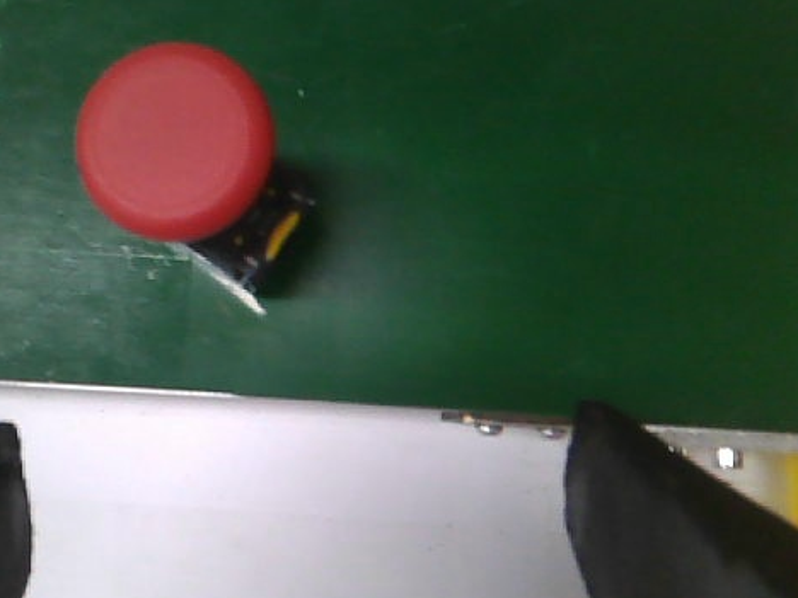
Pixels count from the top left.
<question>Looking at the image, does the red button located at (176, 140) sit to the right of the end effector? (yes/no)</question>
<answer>no</answer>
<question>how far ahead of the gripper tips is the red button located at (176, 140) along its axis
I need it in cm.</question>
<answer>approx. 5.9 centimeters</answer>
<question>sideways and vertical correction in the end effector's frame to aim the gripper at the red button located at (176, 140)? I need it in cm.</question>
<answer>2.5 centimeters left and 3.4 centimeters up</answer>
